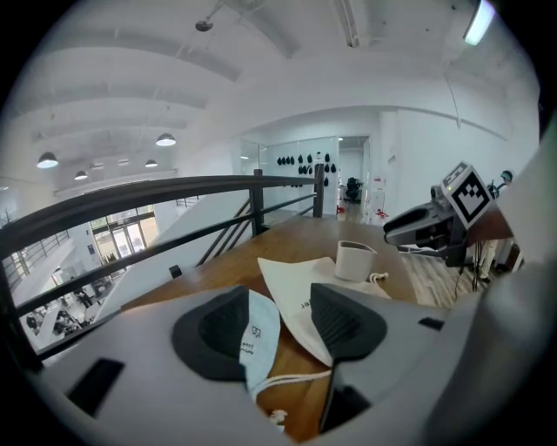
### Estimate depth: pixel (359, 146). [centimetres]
Roughly 496.6 centimetres.

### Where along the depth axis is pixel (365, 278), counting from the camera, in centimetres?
Around 27.3 centimetres.

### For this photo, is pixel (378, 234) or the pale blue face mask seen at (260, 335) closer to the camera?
Pretty sure it's the pale blue face mask seen at (260, 335).

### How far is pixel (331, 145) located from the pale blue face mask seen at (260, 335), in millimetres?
It's about 4298 millimetres.

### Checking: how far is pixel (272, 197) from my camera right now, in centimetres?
It's roughly 488.2 centimetres from the lens.

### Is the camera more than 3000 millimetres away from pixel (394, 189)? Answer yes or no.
no

